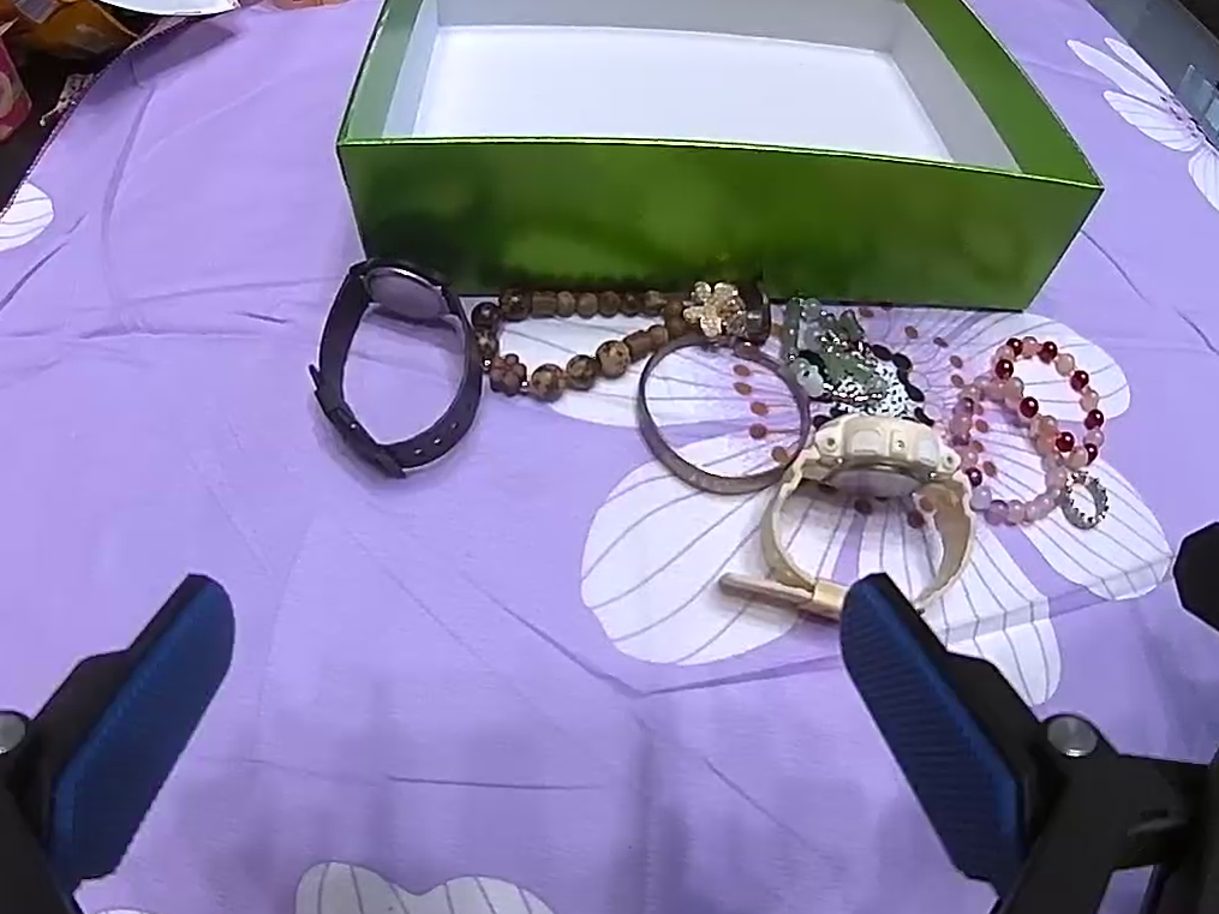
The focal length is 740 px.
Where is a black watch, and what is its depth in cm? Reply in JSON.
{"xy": [402, 292], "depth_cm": 25.4}
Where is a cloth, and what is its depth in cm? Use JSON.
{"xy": [523, 823], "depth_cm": 17.1}
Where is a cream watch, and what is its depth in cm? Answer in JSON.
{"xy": [856, 454], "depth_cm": 19.6}
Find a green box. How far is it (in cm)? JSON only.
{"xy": [629, 102], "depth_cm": 34.3}
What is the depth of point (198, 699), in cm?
9.2
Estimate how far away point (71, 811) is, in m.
0.056
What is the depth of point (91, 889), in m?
0.149
